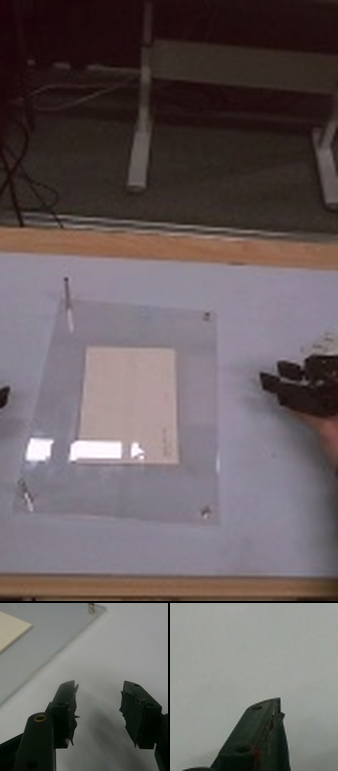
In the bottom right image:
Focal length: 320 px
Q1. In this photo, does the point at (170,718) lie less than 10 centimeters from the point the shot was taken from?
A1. no

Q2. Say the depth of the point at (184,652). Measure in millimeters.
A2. 184

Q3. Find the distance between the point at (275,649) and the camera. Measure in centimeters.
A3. 18.0

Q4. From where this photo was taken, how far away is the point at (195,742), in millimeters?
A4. 147

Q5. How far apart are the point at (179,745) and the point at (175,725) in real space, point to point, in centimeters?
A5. 1.1

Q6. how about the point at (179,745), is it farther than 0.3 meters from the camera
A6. no

